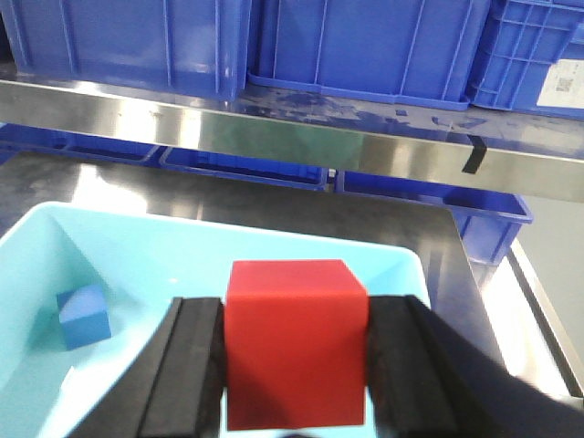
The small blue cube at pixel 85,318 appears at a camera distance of 36.0 cm.
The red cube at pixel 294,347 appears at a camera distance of 10.4 cm.
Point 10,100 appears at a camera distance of 57.4 cm.
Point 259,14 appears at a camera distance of 66.9 cm.
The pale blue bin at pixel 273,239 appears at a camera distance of 37.1 cm.
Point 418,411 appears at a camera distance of 7.2 cm.
